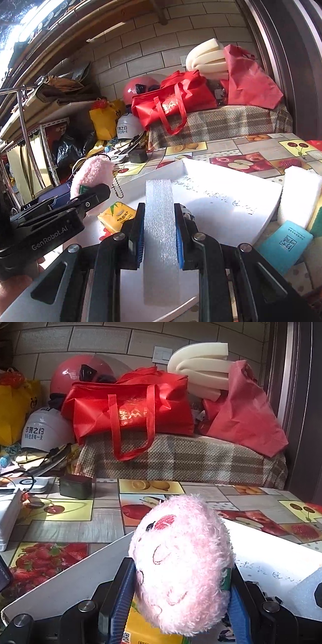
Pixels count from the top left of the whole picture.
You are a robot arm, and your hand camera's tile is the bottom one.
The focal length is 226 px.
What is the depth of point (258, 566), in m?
0.302
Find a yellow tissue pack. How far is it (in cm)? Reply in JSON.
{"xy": [158, 641], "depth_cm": 14.8}
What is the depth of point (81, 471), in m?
0.646
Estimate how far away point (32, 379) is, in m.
0.721
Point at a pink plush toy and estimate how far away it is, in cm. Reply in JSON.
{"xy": [180, 564], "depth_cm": 9.0}
